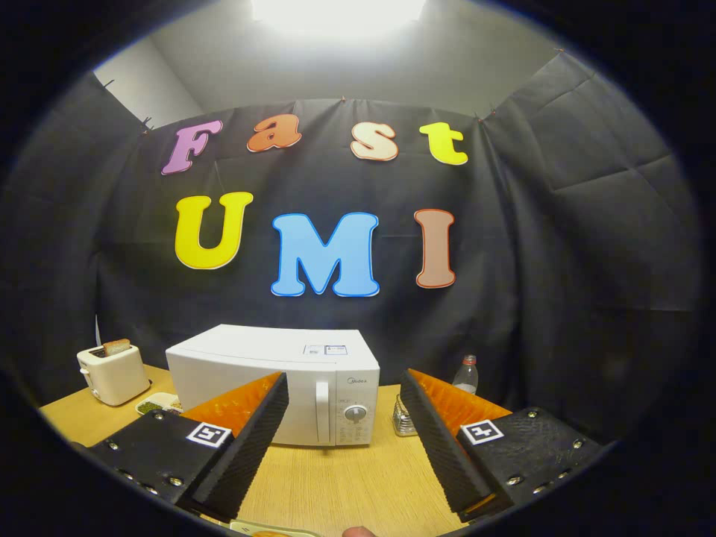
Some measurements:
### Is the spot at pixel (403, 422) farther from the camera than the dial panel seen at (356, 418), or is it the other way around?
The spot at pixel (403, 422) is deeper.

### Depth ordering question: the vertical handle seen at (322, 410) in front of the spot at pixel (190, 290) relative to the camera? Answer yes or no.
yes

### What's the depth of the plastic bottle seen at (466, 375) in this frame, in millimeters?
Roughly 437 millimeters.

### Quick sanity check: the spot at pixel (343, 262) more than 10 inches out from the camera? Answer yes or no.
yes

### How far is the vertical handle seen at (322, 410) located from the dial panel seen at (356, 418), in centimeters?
About 6 centimeters apart.

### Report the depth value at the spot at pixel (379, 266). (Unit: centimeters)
Maybe 78 centimeters.

